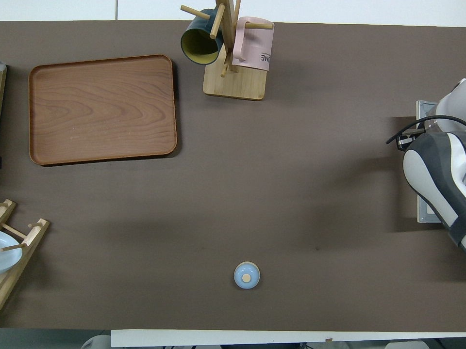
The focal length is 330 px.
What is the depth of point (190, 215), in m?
0.84
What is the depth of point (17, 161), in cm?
84.9
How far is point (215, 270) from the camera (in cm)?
83.5
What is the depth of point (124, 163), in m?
0.85
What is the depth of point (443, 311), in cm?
82.2
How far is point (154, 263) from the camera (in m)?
0.84
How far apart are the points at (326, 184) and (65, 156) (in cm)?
67.3
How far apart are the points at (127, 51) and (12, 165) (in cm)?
41.7
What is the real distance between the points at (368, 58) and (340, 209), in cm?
40.9
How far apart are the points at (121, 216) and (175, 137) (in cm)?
24.2
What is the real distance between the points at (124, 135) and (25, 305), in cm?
48.1
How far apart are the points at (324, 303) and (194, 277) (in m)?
0.33
